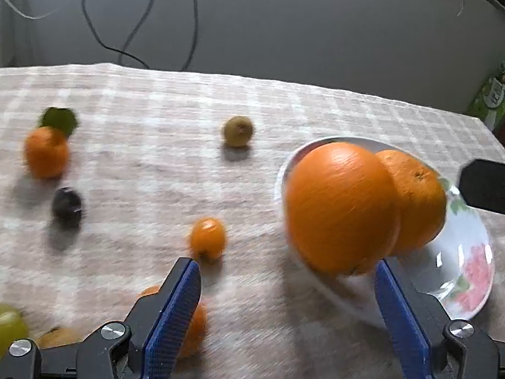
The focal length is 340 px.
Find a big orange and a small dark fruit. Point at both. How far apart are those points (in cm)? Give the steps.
Big orange: pixel (340, 200), depth ≈ 16.1 cm
Small dark fruit: pixel (67, 200), depth ≈ 18.3 cm
Gap across the image ≈ 16.5 cm
Depth gap = 18.3 − 16.1 = 2.2 cm
Straight-line distance = √(gap across the image² + depth gap²) = √(16.5² + 2.2²) = 16.6 cm
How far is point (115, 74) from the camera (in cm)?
31.3
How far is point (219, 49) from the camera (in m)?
0.629
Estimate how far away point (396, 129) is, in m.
0.397
